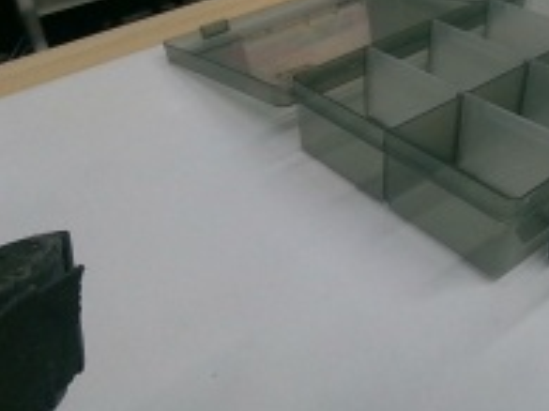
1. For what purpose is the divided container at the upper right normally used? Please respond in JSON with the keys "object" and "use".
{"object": "divided plastic container", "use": "storing and sorting small items"}
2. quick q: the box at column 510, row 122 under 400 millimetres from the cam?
Yes.
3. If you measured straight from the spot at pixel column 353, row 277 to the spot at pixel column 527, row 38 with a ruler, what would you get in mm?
About 191 millimetres.
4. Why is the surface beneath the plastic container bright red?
The surface beneath the plastic container is white, not bright red.
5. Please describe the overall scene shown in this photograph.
A translucent grey plastic container with several compartments rests with its lid open on a white surface. A pale wooden edge runs along the upper left, with a dark area beyond it. A dark, rough-looking object enters the view at the lower left.
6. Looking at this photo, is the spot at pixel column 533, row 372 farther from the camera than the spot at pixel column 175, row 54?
No.
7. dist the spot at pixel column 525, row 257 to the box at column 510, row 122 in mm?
About 57 millimetres.
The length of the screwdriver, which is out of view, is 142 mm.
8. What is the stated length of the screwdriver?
It is 142 mm.
